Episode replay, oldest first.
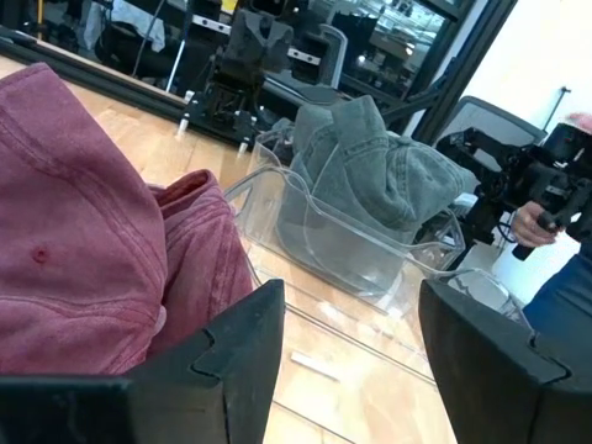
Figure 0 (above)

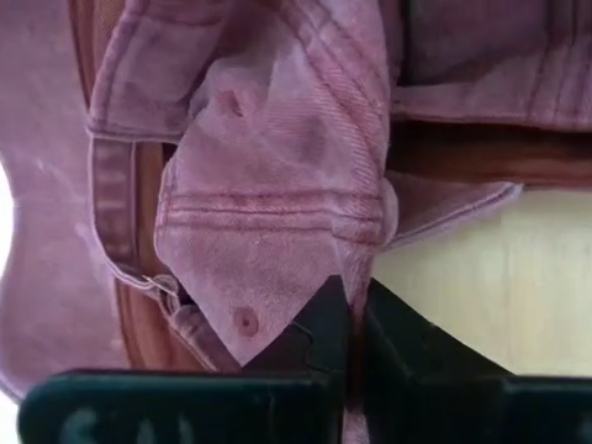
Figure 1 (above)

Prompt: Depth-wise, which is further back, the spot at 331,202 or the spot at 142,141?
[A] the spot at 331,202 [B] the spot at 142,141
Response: B

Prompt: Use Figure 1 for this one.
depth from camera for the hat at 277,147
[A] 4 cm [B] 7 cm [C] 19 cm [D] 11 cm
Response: D

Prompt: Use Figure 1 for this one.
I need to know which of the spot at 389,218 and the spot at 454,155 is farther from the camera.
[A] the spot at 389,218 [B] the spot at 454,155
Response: B

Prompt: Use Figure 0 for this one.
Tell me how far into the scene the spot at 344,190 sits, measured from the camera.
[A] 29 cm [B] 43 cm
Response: B

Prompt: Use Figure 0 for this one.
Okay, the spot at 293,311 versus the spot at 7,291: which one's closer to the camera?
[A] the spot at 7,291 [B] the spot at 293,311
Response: A

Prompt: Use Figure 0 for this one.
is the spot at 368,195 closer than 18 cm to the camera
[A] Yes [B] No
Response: B

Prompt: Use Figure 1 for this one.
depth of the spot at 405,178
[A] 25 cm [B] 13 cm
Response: B

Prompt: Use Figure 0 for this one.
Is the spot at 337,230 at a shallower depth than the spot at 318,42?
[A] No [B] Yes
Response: B

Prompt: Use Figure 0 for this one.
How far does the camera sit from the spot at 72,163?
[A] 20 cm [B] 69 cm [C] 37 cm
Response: A

